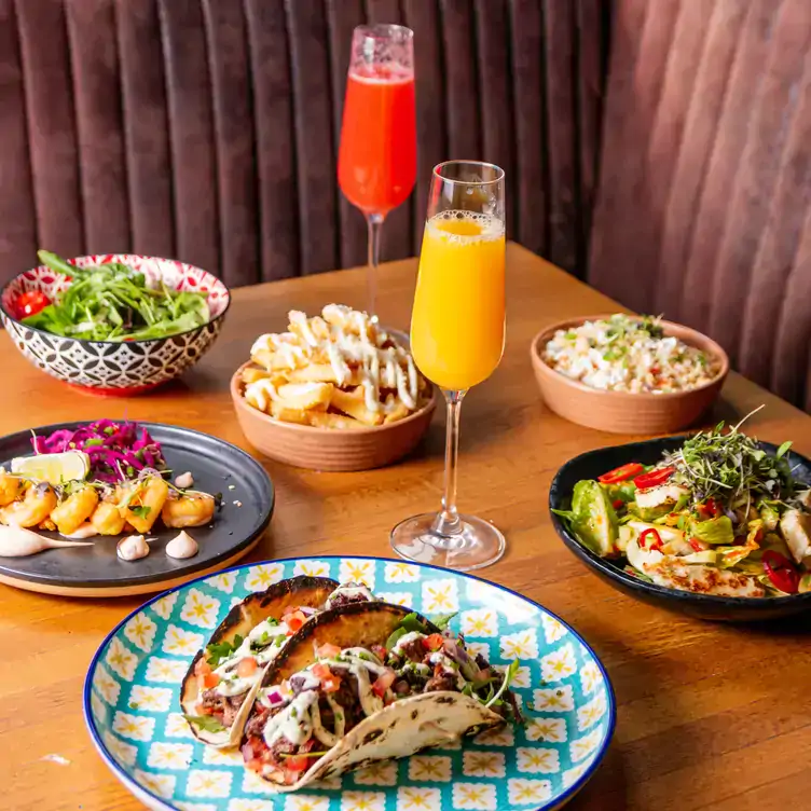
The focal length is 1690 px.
Input: When you look at this photo, can you tell me which of the two, the charred tortilla seen at column 349, row 690 or the bowl of fries seen at column 332, row 393, is positioned farther away from the camera that took it?
Output: bowl of fries
Input: When you look at this photo, can you tell me which of the two, the tall stemmed glass seen at column 456, row 342 or the flour tortilla seen at column 389, row 720, is positioned farther away from the camera that took it?
Output: tall stemmed glass
Input: When you look at this photo, can you tell me which of the two, the black oval bowl seen at column 650, row 590 or the point at column 191, row 299, is positioned farther away from the camera that took it?
Output: point at column 191, row 299
Input: How far is the point at column 66, row 627 from me, looking through this camera? (Unit: mm)
Output: 941
Input: Measure the flour tortilla seen at column 389, row 720 to the charred tortilla seen at column 349, row 690, straight line. (Unit: mm)
Output: 30
